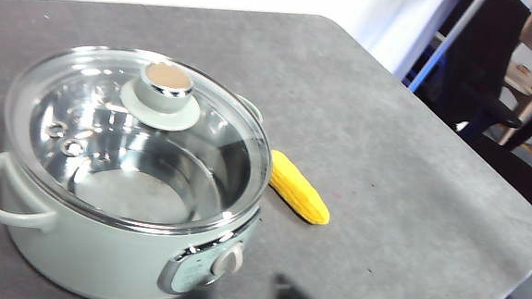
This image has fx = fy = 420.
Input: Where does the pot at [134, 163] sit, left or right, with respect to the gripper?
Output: Left
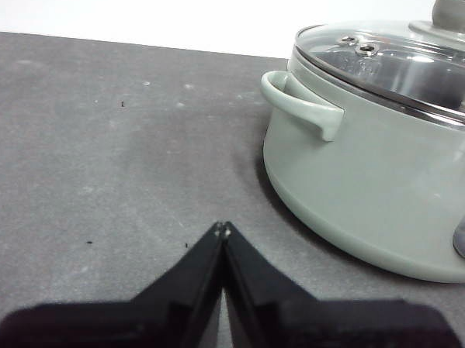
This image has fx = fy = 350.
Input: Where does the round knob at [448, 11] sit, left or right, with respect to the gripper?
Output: Right
